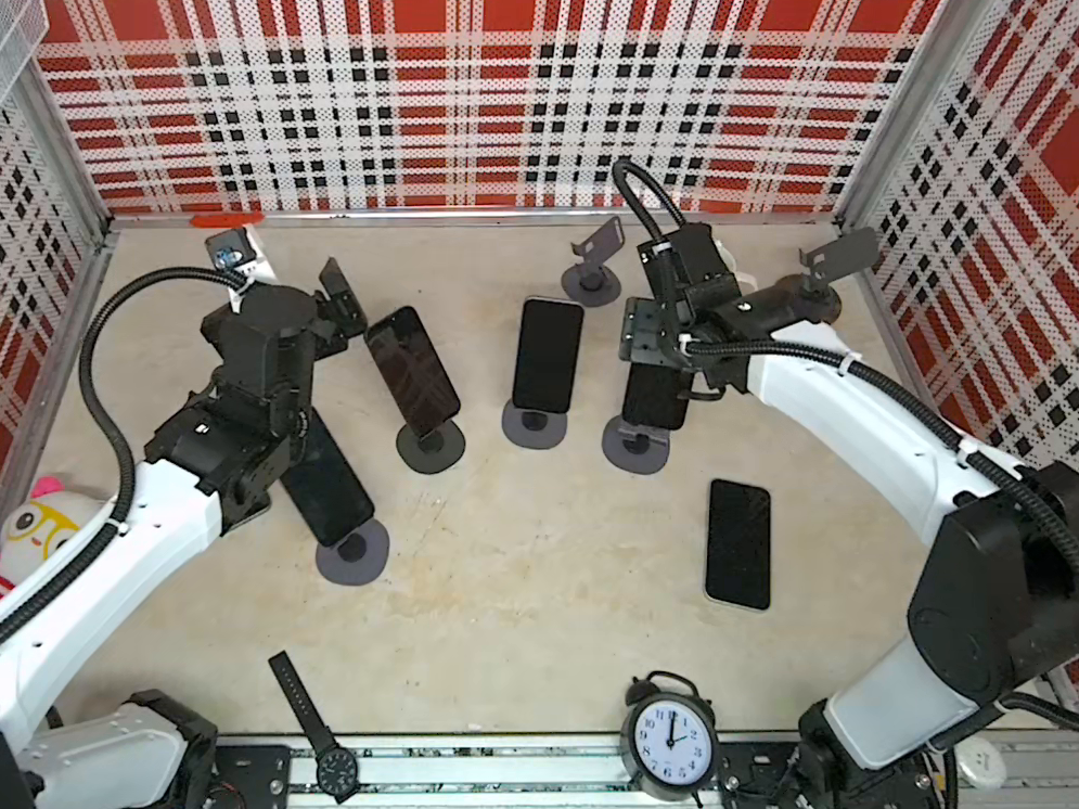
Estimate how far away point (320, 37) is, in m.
1.040
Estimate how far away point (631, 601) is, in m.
0.872
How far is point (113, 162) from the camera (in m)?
1.188
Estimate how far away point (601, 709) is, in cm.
79.5
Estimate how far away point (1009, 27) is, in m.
0.931
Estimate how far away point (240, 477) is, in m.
0.558
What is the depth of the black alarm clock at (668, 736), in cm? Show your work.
Physical size ≈ 9.2 cm
Opposite edges: (620, 727), (715, 745)
Apparent size = √((715 − 620)² + (745 − 727)²) = 97 px
Focal length ≈ 790 px
Distance = focal length × physical size ÷ apparent size = 790 × 9.2 ÷ 97 = 74.9 cm
